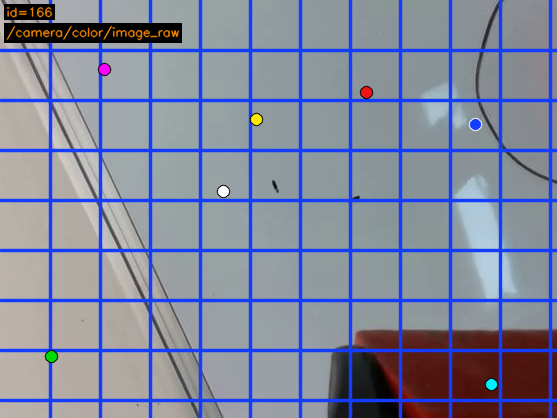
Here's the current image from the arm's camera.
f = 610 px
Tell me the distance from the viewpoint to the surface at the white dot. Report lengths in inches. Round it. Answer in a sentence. The camera depth at the surface at the white dot is 12 inches.
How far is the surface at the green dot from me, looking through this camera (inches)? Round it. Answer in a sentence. The camera depth at the surface at the green dot is 12 inches.
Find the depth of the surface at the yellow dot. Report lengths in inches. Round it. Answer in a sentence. Relative to the camera, the surface at the yellow dot sits at a depth of 12 inches.
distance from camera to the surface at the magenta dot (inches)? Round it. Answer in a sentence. Judging by eye, the surface at the magenta dot is 11 inches from the camera.
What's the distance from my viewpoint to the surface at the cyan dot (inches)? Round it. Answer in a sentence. The surface at the cyan dot appears at a camera distance of 4 inches.
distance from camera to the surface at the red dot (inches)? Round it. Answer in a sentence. The surface at the red dot sits 12 inches from the camera.
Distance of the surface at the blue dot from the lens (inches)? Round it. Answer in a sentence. In camera coordinates, the surface at the blue dot has a depth of 12 inches.
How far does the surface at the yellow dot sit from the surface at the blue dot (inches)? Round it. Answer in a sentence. Between the surface at the blue dot and the surface at the yellow dot, the distance is 4 inches.
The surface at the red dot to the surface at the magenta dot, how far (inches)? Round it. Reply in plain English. Straight-line distance, the surface at the red dot to the surface at the magenta dot: 5 inches.
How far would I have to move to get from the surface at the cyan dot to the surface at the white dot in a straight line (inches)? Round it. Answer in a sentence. The distance separating the surface at the cyan dot and the surface at the white dot is roughly 8 inches.
